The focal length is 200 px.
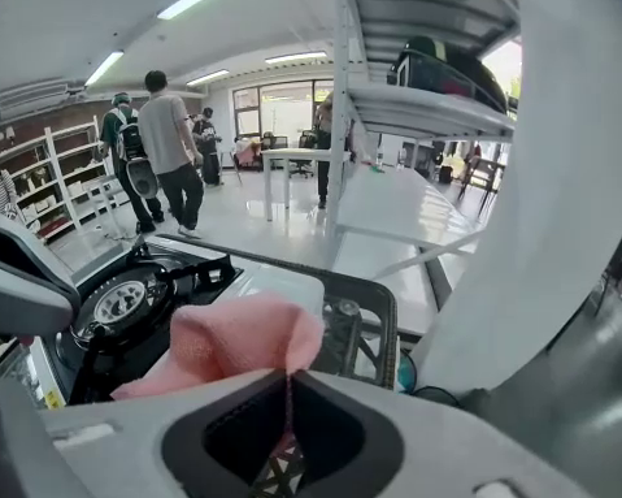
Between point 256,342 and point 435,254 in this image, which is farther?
point 435,254

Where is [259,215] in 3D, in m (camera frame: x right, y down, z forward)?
(-0.633, -0.424, 2.352)

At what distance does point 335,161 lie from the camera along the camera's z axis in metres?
0.531

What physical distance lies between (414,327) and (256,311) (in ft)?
3.133

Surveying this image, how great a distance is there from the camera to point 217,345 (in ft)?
0.358

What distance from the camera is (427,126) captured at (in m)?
0.886

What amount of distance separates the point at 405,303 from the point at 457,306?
1.635ft

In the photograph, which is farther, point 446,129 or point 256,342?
point 446,129

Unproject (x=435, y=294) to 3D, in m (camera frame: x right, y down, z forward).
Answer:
(0.711, 0.241, 1.003)

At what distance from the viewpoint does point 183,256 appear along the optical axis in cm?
23.8

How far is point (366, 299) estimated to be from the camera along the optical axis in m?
0.307

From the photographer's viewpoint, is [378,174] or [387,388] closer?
[387,388]

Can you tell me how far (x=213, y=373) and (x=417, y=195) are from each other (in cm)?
125.3

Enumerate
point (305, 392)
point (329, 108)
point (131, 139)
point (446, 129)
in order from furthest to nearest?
point (329, 108), point (131, 139), point (446, 129), point (305, 392)

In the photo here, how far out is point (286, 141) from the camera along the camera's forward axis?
4824 mm

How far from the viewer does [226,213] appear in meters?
2.401

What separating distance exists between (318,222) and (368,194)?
119.4 cm

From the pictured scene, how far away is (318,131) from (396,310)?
2.484 meters

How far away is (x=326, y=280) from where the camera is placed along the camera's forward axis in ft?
1.134

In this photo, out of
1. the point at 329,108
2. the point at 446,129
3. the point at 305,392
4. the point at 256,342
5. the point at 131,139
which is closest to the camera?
the point at 305,392

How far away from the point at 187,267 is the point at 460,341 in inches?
26.56

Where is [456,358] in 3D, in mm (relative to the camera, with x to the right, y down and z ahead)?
(446, 312, 466)

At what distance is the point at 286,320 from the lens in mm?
123
